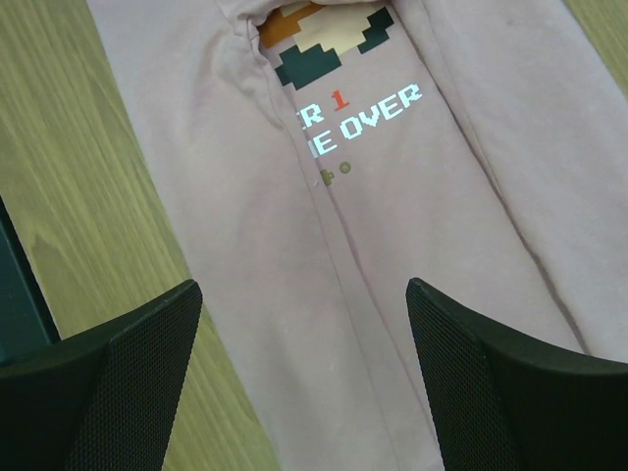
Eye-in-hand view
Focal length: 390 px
Let me know the depth of the surface at (502,239). (Unit: centimetres) Round it.
23 cm or so.
what depth is the surface at (349,306) at
(Unit: centimetres) Round it.
Maybe 25 cm.
Would you say the surface at (239,392) sits under 50 cm away from the camera? (Y/N)
Y
Does the surface at (375,264) fall at a range of less than 10 cm from the camera? (Y/N)
N
Give the depth of the surface at (572,199) relative to the camera. (Unit: centimetres) Round it.
Depth: 23 cm.
Has the surface at (345,210) got more than 14 cm of space between it and the camera? (Y/N)
Y
Roughly how far is the surface at (345,210) from the surface at (572,199) in the actual scene in centimetres? Round it.
14 cm
